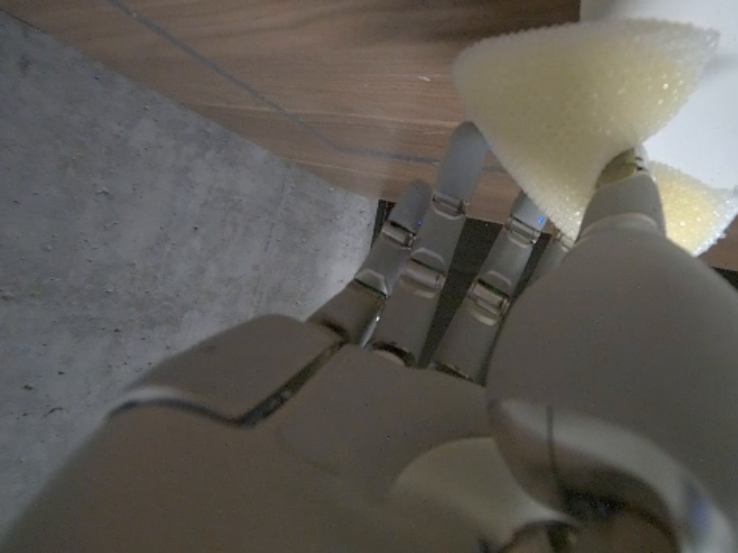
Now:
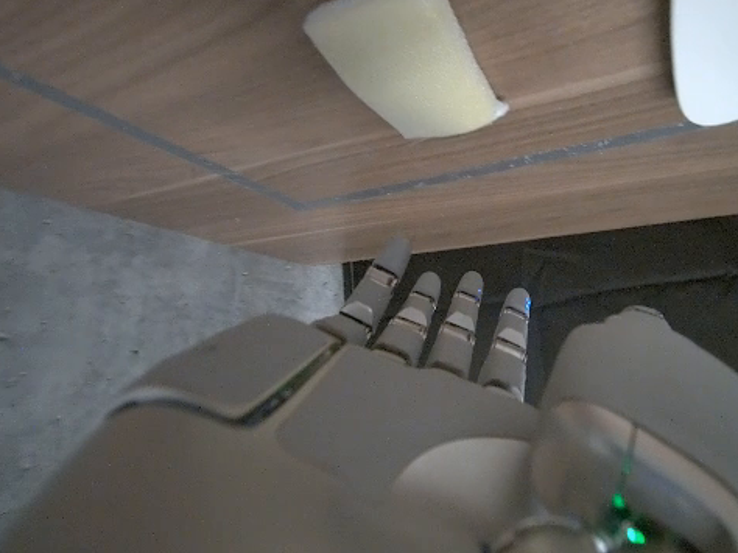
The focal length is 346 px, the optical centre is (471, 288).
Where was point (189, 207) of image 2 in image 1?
[252, 124]
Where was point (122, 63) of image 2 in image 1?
[205, 26]
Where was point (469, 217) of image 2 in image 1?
[484, 198]
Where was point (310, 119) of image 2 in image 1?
[344, 94]
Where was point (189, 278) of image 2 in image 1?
[246, 178]
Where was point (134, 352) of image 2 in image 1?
[194, 228]
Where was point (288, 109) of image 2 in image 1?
[327, 84]
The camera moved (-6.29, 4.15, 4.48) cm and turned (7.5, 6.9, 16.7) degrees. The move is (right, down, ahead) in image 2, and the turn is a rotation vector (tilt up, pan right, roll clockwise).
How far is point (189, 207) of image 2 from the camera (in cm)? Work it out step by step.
In image 1: (252, 124)
Lens distortion: small, but non-square pixels can throw off triangulation
Depth by eye ~ 39.7 cm
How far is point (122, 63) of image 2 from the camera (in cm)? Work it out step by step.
In image 1: (205, 26)
Lens distortion: small, but non-square pixels can throw off triangulation
Depth by eye ~ 19.8 cm
